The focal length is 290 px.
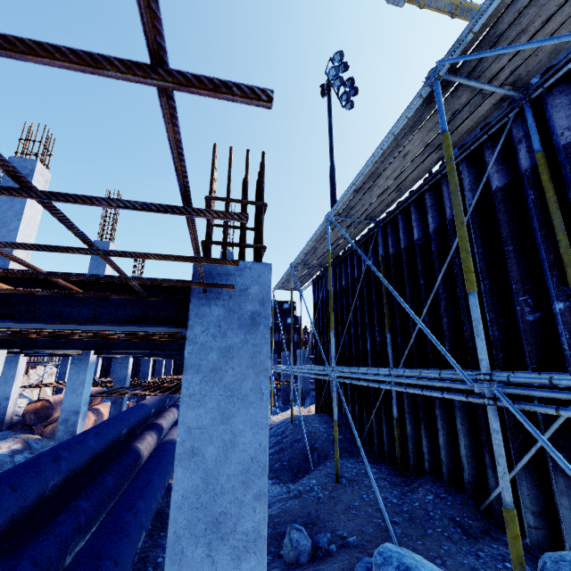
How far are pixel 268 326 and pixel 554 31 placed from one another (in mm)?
4849

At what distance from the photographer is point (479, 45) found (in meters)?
3.53

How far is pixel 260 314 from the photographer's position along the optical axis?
2.18 m

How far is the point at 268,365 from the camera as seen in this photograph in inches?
82.7

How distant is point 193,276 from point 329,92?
1761cm

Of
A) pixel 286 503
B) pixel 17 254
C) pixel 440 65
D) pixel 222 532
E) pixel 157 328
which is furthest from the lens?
pixel 17 254

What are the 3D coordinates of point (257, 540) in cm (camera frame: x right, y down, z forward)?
(-18, 162, 181)

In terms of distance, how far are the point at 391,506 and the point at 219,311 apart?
5.21 metres

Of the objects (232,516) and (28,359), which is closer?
(232,516)

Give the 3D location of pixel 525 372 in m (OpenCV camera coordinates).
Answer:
(3.26, 1.18, 3.87)

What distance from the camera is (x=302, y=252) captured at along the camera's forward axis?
977 centimetres

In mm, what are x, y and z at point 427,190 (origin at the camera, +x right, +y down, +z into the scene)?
(3100, -2070, 6219)

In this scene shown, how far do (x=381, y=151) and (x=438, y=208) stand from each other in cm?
194

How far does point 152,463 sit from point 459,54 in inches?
340

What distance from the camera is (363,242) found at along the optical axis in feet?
29.6

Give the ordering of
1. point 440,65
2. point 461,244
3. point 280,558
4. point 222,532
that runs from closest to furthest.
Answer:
point 222,532 < point 461,244 < point 440,65 < point 280,558

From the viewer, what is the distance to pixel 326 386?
11211 mm

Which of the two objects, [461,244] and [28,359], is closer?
[461,244]

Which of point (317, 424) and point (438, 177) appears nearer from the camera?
point (438, 177)

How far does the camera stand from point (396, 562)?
9.11ft

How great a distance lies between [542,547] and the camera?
3.70 metres

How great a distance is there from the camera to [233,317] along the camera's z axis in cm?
213

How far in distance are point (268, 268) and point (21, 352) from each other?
41.4 feet
